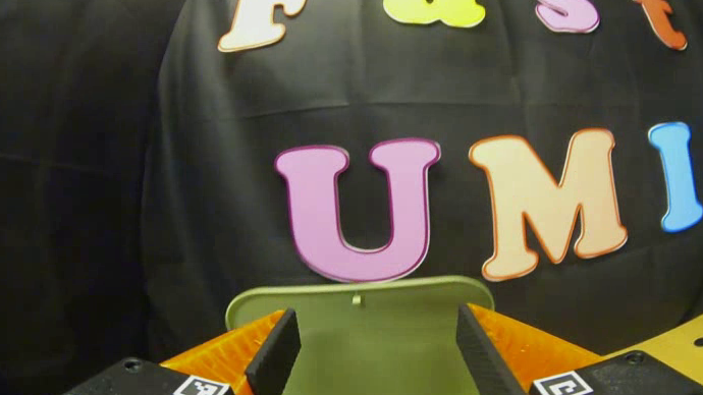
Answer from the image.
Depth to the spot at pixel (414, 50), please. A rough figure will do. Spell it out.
five hundred sixty-five millimetres
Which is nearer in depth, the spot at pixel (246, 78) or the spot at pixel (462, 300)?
the spot at pixel (462, 300)
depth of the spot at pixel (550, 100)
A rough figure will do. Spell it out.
five hundred thirty-one millimetres
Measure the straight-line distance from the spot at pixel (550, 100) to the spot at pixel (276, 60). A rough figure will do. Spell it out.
five hundred sixty-six millimetres
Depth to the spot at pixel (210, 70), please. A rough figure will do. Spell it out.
six hundred sixteen millimetres
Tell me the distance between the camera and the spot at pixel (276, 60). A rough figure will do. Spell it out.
five hundred ninety-seven millimetres
